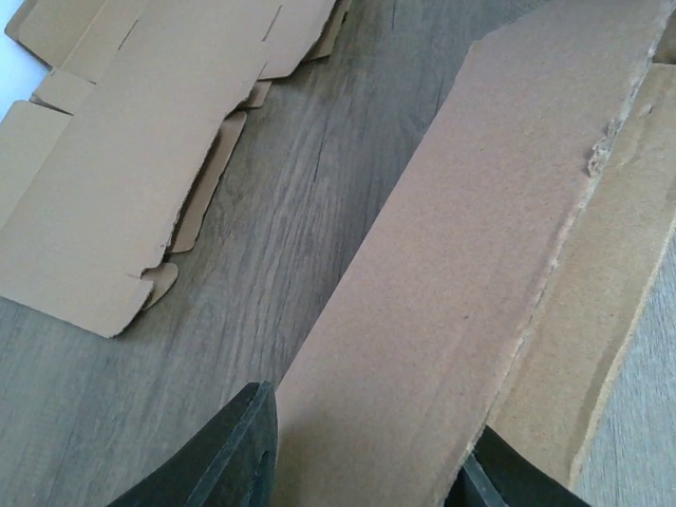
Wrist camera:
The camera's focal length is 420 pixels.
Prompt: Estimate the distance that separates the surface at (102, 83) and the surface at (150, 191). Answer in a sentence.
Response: The surface at (102, 83) and the surface at (150, 191) sit about 24.3 cm from each other.

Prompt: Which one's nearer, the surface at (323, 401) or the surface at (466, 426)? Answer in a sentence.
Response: Of the surface at (323, 401) and the surface at (466, 426), nearest the camera position is the surface at (466, 426).

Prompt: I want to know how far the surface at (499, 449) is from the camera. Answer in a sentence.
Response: The z-distance from the camera to the surface at (499, 449) is 6.1 cm.

